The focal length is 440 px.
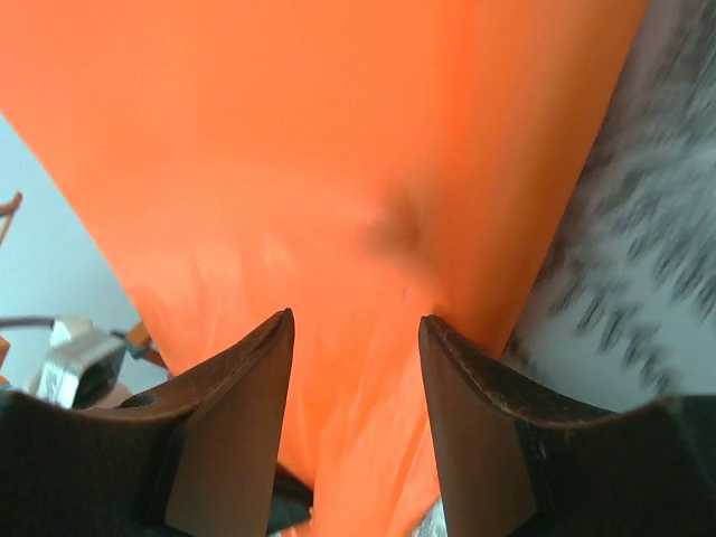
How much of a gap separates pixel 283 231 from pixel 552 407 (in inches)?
5.02

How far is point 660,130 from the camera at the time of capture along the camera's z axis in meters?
0.082

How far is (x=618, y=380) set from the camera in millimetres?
98

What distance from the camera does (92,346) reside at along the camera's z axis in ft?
0.847

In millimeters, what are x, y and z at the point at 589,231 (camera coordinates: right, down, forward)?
(51, -8, 97)

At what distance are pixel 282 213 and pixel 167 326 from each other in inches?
4.79

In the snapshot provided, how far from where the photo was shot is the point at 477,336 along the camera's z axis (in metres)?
0.128

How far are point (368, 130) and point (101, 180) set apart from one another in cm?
14.7

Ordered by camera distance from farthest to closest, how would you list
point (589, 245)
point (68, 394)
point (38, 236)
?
1. point (38, 236)
2. point (68, 394)
3. point (589, 245)

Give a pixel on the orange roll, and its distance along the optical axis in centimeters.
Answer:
(336, 168), 14.6 centimeters

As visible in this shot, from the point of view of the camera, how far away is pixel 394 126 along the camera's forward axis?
12.7 centimetres

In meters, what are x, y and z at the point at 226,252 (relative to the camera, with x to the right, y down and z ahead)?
(-0.061, -0.007, 0.200)

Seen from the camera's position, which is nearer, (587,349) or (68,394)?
(587,349)

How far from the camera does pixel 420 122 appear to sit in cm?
12.1

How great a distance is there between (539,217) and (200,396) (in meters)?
0.083

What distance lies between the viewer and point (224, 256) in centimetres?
20.2

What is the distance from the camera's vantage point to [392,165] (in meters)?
0.133

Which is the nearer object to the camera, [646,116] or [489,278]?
[646,116]
